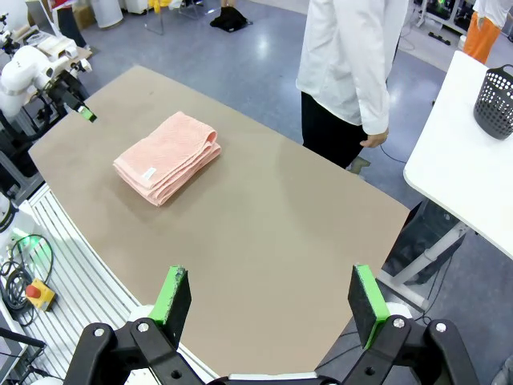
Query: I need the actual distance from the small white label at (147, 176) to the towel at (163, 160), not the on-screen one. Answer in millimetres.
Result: About 61 mm
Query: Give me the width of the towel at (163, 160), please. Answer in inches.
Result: About 10.3 in
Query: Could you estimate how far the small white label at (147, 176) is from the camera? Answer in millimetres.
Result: About 697 mm
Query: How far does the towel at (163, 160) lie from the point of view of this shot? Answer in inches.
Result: About 28.6 in
